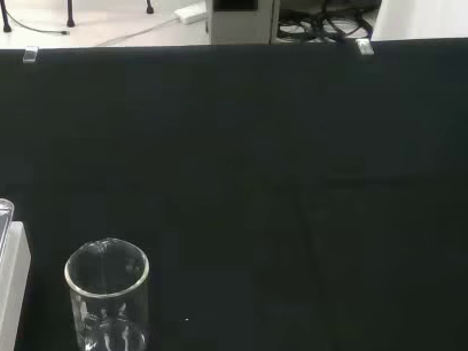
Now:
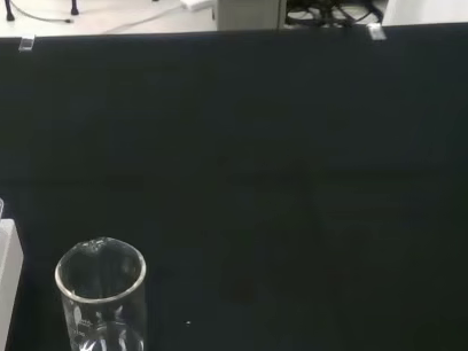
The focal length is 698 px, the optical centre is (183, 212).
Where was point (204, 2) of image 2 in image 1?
[198, 16]
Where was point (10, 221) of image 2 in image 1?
[20, 224]
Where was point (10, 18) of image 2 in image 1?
[7, 30]
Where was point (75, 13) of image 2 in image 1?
[71, 25]
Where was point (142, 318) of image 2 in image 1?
[144, 314]
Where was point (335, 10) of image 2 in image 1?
[326, 24]
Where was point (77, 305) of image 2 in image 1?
[84, 301]
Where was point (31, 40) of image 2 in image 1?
[34, 52]
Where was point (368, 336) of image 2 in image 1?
[356, 332]
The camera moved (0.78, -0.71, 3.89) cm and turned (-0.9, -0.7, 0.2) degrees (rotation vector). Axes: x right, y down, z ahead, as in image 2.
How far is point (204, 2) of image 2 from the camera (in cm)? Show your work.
Match in image 1: (198, 16)
Lens distortion: small
Without the rotation = (198, 16) rotated by (0.9, 0.7, -0.2) degrees = (206, 4)
Disparity in x = 206 − 204 = 2 px, too small to triangulate
Depth ≈ 251.2 cm
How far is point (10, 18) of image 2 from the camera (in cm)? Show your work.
Match in image 1: (7, 30)
Lens distortion: small
Without the rotation = (7, 30) rotated by (0.9, 0.7, -0.2) degrees = (15, 19)
Disparity in x = 15 − 10 = 5 px, too small to triangulate
Depth ≈ 247.6 cm
